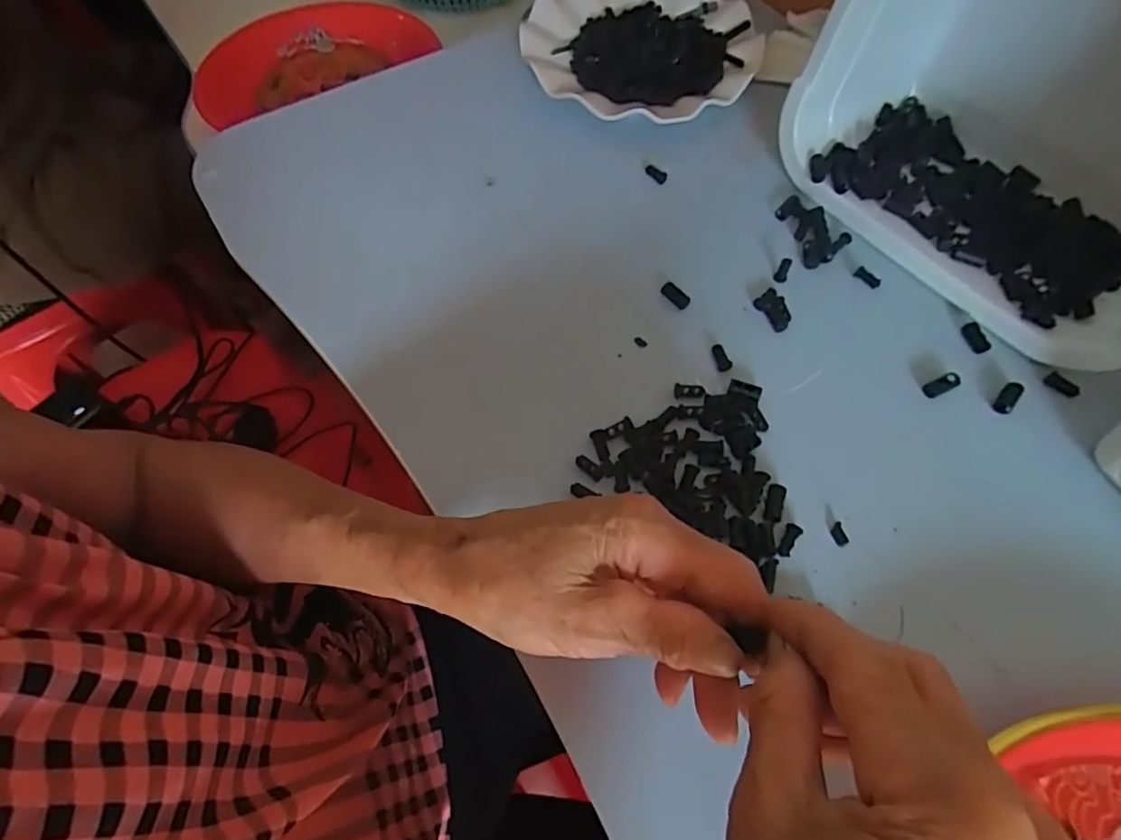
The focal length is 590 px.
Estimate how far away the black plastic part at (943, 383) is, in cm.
32.4
